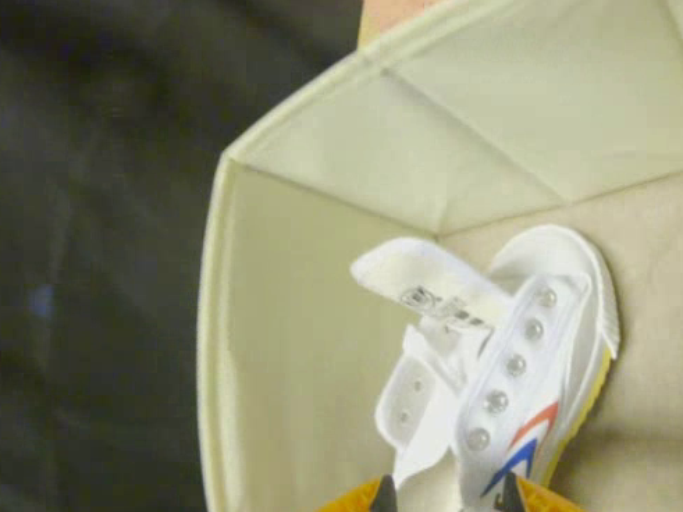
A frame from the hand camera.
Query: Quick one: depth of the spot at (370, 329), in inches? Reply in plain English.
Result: The spot at (370, 329) is at a depth of 9.0 inches.
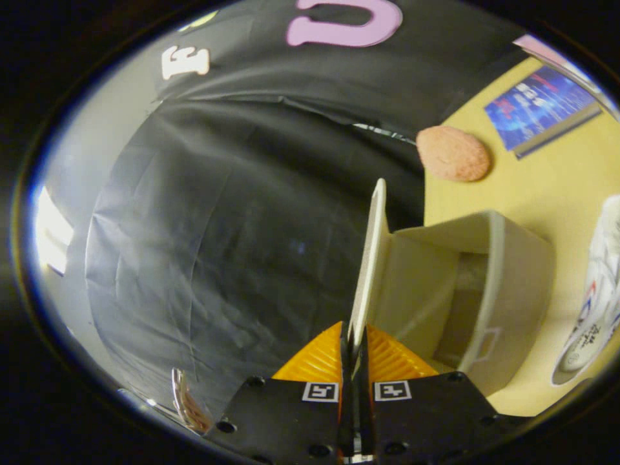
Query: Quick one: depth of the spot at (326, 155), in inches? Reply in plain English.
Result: The spot at (326, 155) is at a depth of 26.3 inches.
